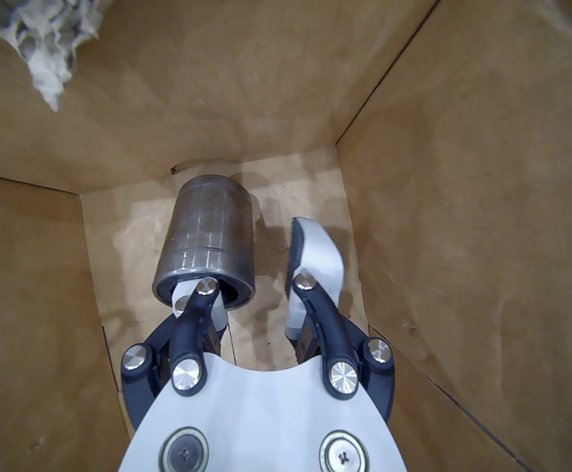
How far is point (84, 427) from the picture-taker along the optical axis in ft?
0.46

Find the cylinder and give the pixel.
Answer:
(208, 233)

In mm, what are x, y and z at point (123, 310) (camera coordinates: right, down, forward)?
(-127, 65, 175)

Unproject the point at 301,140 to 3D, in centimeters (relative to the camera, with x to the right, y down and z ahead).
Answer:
(1.8, -6.8, 15.8)

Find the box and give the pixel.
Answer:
[447,223]

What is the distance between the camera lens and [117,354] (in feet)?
0.57

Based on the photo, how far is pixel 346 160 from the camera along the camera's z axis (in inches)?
6.48

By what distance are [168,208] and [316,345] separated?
156 millimetres

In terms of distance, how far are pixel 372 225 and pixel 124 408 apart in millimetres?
251

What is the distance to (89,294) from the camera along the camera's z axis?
0.17 m

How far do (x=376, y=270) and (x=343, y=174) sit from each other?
79mm

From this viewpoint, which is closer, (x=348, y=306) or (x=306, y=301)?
(x=306, y=301)

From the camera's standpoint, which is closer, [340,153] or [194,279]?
[194,279]

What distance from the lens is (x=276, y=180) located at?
0.17 metres

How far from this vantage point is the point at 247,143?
0.490ft

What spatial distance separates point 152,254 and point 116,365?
10.0 cm

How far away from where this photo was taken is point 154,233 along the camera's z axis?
175 millimetres

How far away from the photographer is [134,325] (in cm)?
17.5
